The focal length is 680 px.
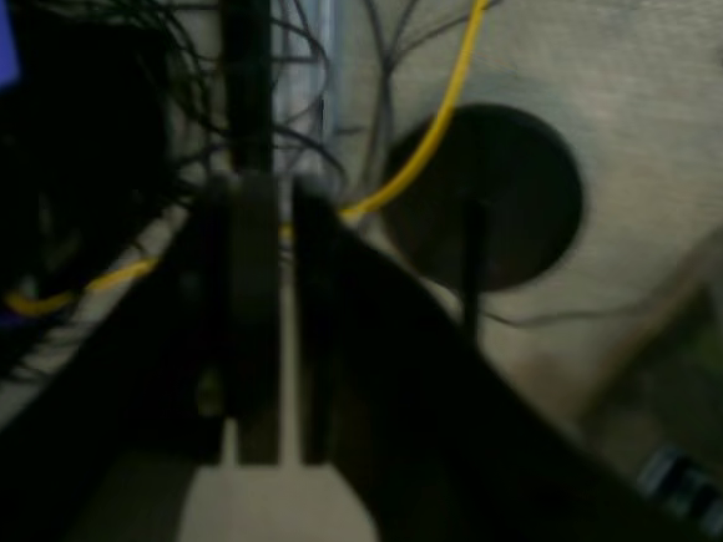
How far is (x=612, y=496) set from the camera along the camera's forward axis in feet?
0.198

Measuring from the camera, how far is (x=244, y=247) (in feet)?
0.305

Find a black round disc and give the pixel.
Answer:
(484,197)

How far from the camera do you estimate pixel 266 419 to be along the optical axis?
9.6 cm

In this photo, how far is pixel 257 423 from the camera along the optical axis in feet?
0.315

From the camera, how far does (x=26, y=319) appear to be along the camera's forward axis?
1.899 ft

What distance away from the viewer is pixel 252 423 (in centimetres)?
9.6

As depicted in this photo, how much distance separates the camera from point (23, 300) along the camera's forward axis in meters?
0.572
